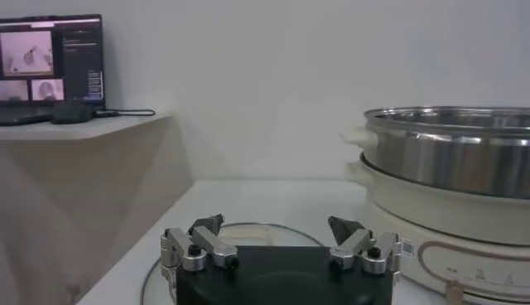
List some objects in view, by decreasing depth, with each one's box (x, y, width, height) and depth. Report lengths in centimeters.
- black laptop: [0, 15, 105, 111]; 74.2 cm
- black power adapter: [51, 102, 105, 22]; 53.6 cm
- white electric cooker: [344, 108, 186, 197]; 30.9 cm
- stainless steel steamer pot: [344, 107, 186, 92]; 28.4 cm

